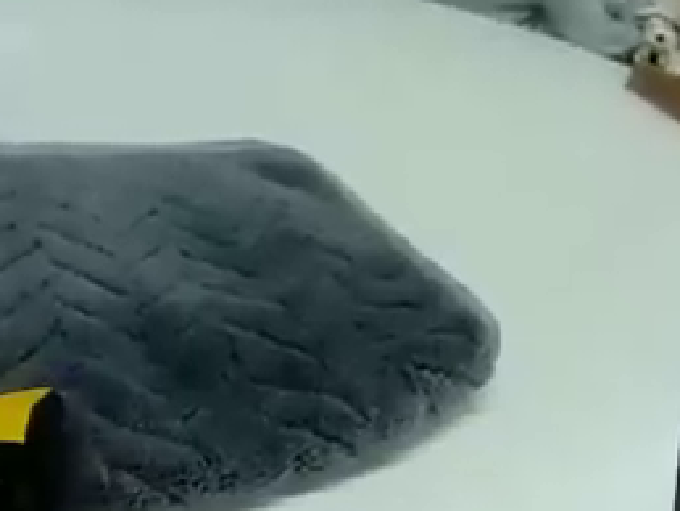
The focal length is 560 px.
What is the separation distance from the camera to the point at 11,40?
0.327m

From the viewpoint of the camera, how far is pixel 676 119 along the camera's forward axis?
784 mm

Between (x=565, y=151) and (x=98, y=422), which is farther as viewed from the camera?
(x=565, y=151)

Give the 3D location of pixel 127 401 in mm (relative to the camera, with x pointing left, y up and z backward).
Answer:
(56, -41, -139)

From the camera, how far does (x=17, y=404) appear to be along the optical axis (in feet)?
0.317

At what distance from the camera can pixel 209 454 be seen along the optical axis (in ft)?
0.451

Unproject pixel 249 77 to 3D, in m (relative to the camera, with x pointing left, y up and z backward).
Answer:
(0.067, 0.128, -0.390)

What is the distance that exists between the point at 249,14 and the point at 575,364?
18.96 inches

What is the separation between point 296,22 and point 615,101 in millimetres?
483

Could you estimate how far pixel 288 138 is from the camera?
324 mm

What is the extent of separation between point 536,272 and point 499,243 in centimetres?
2.7

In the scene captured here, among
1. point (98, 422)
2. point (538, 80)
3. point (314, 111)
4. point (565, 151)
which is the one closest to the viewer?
point (98, 422)

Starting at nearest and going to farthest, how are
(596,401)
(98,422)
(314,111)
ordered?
(98,422) → (596,401) → (314,111)

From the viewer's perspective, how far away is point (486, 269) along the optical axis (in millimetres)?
267

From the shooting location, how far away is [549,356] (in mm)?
224

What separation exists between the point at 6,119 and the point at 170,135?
0.299 ft

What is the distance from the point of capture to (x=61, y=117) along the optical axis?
26.9 centimetres

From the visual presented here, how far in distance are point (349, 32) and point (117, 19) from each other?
269 millimetres

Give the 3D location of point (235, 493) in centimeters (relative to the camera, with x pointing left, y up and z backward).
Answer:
(2.7, -6.4, -13.8)

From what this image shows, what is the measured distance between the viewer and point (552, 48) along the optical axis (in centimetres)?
98.3

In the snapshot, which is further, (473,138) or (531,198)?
(473,138)

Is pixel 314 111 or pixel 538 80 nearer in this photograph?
pixel 314 111

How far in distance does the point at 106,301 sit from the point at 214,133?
165 millimetres
